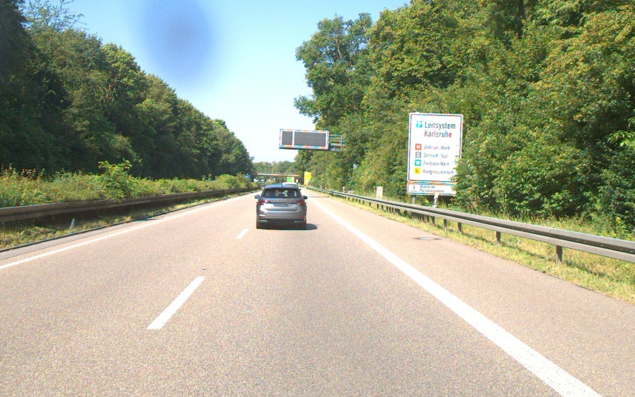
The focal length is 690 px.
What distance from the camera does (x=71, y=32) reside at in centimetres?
7715

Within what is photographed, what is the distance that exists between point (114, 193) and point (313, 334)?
20.6 m

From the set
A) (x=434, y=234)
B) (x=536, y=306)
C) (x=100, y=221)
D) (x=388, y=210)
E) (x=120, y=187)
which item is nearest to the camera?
(x=536, y=306)

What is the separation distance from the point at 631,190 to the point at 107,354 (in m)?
13.8

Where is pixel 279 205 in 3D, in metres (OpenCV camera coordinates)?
(-1.21, 0.21, 21.85)

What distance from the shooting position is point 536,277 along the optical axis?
1152 centimetres

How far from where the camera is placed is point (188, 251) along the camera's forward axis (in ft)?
48.9

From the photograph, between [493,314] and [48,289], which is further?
[48,289]

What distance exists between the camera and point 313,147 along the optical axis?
7864 cm

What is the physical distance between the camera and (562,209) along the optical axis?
19.9m

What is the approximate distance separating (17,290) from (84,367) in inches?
168

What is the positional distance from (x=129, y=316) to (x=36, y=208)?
1129 centimetres

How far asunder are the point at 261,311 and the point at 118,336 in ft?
6.33

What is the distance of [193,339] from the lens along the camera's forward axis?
22.2 feet

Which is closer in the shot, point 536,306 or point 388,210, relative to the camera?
point 536,306

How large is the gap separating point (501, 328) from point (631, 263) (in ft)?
18.3

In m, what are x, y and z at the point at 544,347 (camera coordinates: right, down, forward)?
(2.16, 1.34, 6.61)

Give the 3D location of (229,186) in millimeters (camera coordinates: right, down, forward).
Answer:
(-10063, -1247, 78884)

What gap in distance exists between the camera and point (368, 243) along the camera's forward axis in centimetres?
1771

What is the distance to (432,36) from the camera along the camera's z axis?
57968 millimetres

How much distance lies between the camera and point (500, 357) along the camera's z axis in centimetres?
624

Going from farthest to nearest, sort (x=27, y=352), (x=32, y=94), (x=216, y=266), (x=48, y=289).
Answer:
(x=32, y=94)
(x=216, y=266)
(x=48, y=289)
(x=27, y=352)

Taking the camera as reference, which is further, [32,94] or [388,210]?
[32,94]
